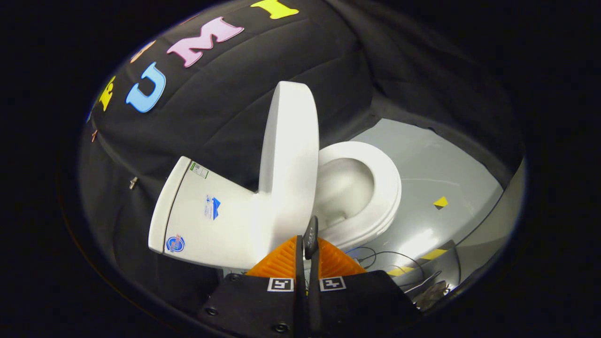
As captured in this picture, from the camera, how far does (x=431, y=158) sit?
586 millimetres

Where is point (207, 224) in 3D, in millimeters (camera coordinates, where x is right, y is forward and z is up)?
(-249, 319, -145)

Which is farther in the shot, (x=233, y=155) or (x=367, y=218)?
(x=233, y=155)

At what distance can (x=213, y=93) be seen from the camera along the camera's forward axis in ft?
1.739

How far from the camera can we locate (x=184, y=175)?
34.7cm

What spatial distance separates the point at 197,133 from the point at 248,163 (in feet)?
1.275

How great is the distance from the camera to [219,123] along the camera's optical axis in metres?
0.662

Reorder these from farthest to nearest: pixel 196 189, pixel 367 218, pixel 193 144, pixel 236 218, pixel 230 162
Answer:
pixel 230 162 → pixel 193 144 → pixel 236 218 → pixel 196 189 → pixel 367 218

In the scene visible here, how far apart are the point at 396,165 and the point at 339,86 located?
0.591 m

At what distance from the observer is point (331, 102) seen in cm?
78.9

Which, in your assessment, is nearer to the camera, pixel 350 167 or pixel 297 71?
pixel 350 167

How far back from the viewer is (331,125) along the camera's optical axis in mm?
915

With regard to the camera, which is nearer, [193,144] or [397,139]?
[193,144]

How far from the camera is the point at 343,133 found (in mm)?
1001

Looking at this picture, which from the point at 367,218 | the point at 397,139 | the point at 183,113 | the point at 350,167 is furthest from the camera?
the point at 397,139

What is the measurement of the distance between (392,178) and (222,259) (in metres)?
0.457

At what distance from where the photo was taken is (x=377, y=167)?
333 millimetres

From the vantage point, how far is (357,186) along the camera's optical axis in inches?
18.78

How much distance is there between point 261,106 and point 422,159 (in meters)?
0.882

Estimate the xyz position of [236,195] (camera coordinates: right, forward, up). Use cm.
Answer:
(-22.4, 46.6, -7.6)

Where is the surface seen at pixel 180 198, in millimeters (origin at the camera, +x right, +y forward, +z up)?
(-320, 296, -68)

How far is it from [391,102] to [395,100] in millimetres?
45

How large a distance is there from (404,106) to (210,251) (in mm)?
1258
